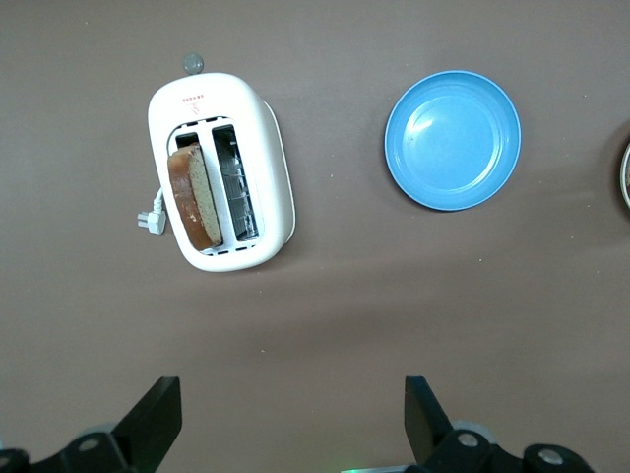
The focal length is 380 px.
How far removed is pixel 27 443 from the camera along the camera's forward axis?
660mm

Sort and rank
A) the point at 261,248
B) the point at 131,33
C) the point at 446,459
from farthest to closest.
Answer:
the point at 131,33 → the point at 261,248 → the point at 446,459

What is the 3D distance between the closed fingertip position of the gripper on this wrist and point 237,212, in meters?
0.314

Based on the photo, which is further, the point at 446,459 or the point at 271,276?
the point at 271,276

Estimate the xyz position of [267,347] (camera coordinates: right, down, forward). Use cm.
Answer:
(-8.4, 17.5, 62.7)

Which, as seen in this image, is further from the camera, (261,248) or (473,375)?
(473,375)

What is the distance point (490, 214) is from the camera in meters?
0.590

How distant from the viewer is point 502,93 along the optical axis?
0.538 meters

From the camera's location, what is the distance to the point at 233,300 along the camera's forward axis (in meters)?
0.615

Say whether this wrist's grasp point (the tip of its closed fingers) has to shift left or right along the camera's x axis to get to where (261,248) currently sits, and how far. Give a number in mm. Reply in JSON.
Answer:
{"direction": "left", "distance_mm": 55}

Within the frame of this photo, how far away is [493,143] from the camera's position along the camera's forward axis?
0.566 metres

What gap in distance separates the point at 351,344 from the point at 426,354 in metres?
0.125

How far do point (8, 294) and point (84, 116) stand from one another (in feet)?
1.040

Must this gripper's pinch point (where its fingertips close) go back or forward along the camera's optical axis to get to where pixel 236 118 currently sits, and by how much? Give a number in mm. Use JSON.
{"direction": "forward", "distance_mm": 252}

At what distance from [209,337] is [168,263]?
13.7cm

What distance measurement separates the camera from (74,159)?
58.3 centimetres

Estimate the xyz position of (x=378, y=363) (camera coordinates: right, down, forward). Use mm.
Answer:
(100, 202, 630)

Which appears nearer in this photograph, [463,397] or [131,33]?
[131,33]

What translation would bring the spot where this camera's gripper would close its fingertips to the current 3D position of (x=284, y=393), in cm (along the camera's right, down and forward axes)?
(-4.5, 19.5, 47.6)

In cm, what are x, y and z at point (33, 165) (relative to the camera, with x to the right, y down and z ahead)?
(-44.0, -11.7, 58.5)

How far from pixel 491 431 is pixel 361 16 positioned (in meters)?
0.697

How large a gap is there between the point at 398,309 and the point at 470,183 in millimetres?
225

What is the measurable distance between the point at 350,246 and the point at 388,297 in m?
0.102

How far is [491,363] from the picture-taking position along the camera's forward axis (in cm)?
62.8

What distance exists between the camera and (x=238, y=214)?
453 millimetres

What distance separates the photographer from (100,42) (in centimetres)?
55.6

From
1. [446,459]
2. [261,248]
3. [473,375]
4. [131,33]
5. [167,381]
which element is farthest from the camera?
[473,375]
